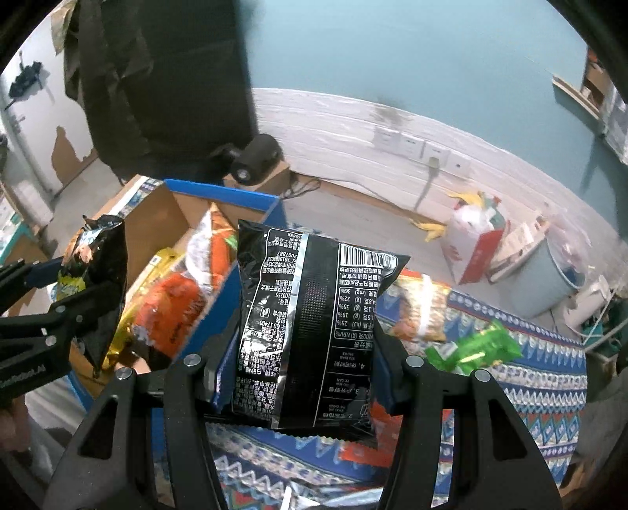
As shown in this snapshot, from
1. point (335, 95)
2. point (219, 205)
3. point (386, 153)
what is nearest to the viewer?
point (219, 205)

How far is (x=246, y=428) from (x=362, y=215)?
0.83 metres

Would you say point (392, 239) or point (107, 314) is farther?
point (392, 239)

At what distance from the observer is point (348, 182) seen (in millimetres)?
930

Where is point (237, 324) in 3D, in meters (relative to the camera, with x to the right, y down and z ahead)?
(-0.027, 0.029, 0.095)

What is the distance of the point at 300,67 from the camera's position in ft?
2.10

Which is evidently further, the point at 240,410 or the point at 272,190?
the point at 272,190

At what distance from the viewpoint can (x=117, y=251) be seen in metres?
0.12

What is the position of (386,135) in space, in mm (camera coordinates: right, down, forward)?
(273, -391, 696)

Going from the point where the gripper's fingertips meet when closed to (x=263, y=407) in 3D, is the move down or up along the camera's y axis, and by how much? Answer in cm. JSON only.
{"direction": "down", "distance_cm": 2.2}

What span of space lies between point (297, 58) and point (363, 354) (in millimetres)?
871

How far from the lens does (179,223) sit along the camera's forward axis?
384mm

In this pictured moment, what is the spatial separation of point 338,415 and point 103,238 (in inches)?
6.19

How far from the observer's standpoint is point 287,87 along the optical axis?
0.72 m

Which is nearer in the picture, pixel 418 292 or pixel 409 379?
pixel 409 379

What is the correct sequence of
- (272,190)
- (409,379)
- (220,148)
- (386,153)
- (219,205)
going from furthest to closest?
(272,190) > (220,148) > (386,153) > (219,205) > (409,379)

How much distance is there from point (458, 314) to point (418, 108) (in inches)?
24.06

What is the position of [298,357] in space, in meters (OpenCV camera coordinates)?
(-0.002, 0.039, 0.087)

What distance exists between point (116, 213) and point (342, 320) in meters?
0.60

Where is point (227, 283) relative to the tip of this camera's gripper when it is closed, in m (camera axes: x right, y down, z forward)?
(-0.065, -0.012, 0.066)

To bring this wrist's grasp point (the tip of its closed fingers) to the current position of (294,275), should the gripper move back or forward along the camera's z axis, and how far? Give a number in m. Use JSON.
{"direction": "back", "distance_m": 0.027}

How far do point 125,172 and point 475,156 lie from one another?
1.19m

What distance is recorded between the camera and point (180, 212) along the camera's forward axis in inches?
14.93

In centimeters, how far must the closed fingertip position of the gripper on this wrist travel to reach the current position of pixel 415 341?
21.6

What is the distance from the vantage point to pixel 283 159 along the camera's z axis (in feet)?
3.27

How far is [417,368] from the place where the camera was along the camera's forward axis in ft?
0.22

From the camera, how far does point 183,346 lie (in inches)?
6.23
